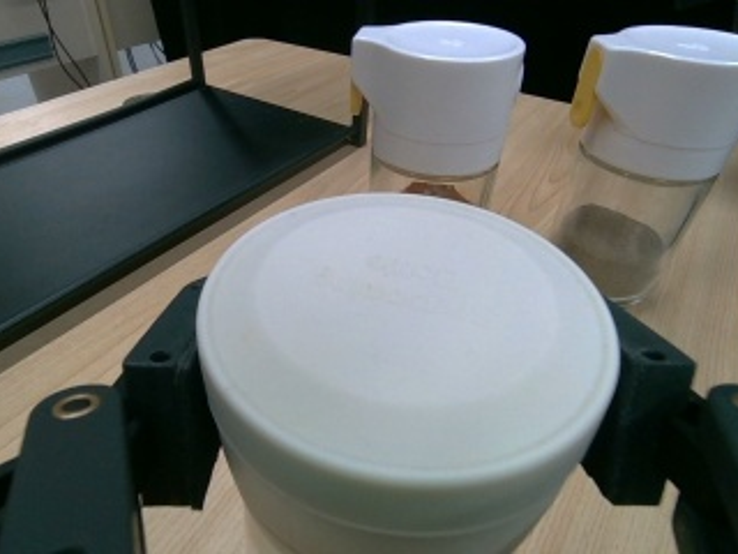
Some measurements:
(1) Give me the depth of pixel (416, 331). A rough figure will do.
Solution: about 7 centimeters
(2) Depth check: is pixel (669, 132) in front of pixel (584, 308) from the camera's point of view?
Solution: nope
(3) Depth estimate for pixel (554, 292), please. A rough figure will do.
Solution: about 8 centimeters
(4) Work out how far pixel (416, 305) is from the camera's viewpoint. A rough figure will do.
Solution: about 8 centimeters
(5) Tell me the distance from the viewpoint to pixel (418, 423). A rough figure will do.
Solution: about 6 centimeters
